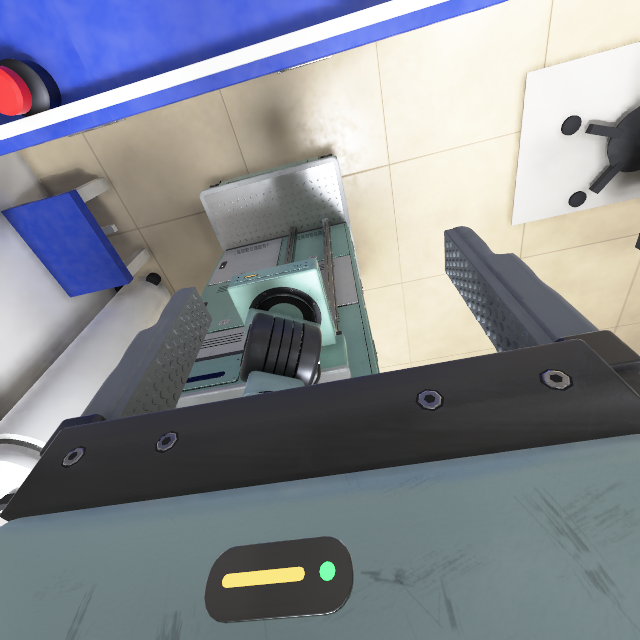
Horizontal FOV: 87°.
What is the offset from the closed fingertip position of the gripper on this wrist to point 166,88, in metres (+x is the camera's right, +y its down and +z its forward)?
(-0.268, -0.387, 0.435)

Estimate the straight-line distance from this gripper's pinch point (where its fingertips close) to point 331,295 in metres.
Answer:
0.75

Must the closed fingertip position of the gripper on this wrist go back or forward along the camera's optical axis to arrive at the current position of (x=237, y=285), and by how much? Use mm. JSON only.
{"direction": "forward", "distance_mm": 460}

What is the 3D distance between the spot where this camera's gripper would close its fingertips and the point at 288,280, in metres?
0.46

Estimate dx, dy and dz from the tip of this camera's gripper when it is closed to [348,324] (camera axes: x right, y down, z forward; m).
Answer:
(0.072, 0.030, 0.685)

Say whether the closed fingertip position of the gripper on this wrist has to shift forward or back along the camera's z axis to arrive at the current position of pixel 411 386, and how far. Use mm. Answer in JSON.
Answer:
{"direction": "back", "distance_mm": 90}

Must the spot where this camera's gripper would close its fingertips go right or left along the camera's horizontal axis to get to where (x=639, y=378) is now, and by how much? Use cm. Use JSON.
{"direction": "right", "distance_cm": 6.4}

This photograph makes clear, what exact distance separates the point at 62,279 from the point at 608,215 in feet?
8.19

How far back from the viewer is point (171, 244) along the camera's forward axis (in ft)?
5.40

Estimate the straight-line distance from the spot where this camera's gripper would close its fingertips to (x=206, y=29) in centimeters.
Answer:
68.1

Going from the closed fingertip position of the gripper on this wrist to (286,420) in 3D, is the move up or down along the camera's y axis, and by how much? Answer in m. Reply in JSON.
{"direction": "down", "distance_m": 0.038}

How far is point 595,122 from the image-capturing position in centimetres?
133.5

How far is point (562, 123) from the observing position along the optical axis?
1.34m

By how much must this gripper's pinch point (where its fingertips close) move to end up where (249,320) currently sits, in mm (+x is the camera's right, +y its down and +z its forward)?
(-127, 20, 455)

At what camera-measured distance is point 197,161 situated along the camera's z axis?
1425mm

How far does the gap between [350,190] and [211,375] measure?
112.0cm

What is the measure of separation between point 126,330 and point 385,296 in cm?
126.9

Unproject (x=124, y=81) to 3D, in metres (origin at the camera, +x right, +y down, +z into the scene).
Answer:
(-0.366, -0.446, 0.627)

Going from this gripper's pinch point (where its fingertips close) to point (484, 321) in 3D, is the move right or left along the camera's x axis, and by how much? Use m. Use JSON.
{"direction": "right", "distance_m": 0.056}

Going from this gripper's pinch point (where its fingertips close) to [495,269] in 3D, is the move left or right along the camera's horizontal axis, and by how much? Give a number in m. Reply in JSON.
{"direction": "right", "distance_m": 0.056}
